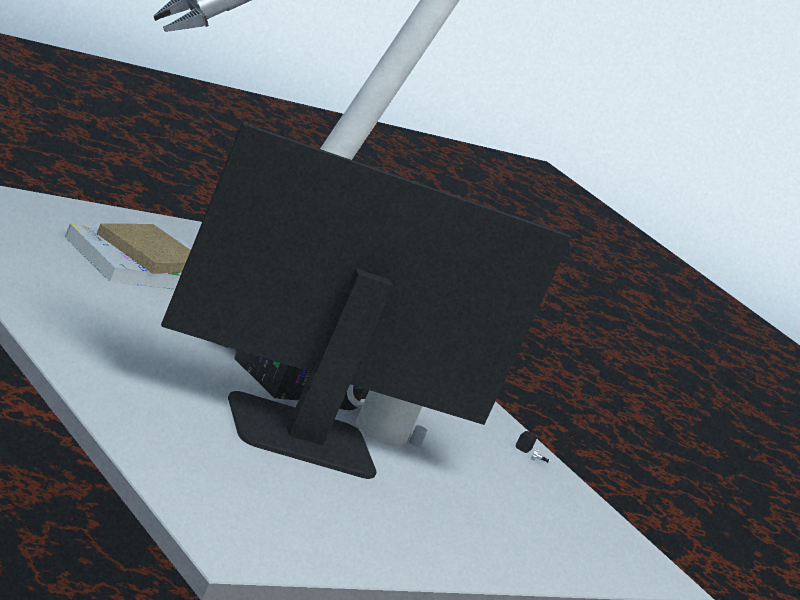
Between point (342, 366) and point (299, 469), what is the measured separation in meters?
0.165

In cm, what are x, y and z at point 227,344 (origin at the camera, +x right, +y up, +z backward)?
(-25.0, -6.5, -289.4)

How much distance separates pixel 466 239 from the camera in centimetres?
290.3

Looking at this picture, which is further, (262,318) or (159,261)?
(159,261)

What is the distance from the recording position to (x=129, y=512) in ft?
14.814

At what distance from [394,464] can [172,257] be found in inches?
22.89

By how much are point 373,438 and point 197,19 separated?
84.6 centimetres

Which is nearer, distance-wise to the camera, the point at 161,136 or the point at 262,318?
the point at 262,318

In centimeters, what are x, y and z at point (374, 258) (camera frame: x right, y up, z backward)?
(-3.7, 6.0, -288.6)

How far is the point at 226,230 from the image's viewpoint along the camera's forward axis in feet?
9.268

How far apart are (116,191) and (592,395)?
1723mm

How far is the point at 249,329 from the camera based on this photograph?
2891 mm

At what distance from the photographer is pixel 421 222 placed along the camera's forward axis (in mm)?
2879

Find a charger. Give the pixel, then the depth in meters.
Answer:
(526, 441), 3.299 meters

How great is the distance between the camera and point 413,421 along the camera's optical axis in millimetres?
3102

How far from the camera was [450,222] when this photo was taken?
2888mm

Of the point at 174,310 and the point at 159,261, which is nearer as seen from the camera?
the point at 174,310

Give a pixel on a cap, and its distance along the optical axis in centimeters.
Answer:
(418,436), 312.9 centimeters

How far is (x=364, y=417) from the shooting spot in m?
3.100
